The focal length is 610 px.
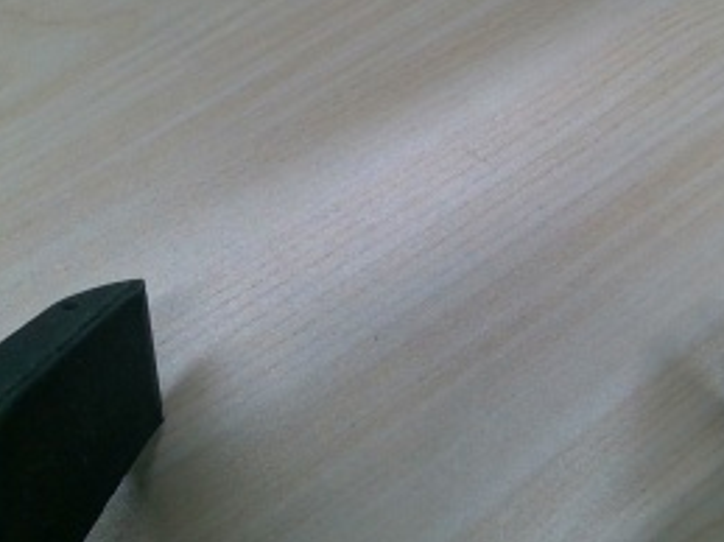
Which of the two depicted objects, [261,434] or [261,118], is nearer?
[261,434]

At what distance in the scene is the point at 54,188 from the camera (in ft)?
0.396

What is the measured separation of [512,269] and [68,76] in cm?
10.3

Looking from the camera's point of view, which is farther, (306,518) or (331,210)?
(331,210)

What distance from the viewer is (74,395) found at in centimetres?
6.9

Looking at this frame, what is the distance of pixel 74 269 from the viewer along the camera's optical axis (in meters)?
0.113

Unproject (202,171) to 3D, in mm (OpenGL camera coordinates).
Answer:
(-31, 20, -121)

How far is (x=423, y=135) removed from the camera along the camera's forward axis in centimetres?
12.3

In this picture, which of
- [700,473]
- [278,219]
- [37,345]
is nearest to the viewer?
[37,345]

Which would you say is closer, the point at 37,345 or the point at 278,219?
the point at 37,345

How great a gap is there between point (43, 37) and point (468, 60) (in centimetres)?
9.5

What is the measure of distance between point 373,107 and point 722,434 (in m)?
0.088

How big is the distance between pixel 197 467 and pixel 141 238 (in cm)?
4.4

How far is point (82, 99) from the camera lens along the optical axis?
130mm

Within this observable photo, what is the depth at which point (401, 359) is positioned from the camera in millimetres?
103

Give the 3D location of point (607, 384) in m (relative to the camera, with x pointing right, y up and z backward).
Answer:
(0.041, -0.019, -0.099)

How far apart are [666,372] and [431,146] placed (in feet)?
0.198

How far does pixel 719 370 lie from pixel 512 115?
62 millimetres

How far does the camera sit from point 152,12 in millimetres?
141

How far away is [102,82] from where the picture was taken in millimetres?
132

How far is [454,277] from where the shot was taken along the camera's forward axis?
0.109 metres

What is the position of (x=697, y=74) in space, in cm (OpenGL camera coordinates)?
(7.2, 4.2, -12.7)

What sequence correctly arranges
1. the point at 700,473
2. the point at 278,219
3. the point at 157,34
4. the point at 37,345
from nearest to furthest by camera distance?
1. the point at 37,345
2. the point at 700,473
3. the point at 278,219
4. the point at 157,34
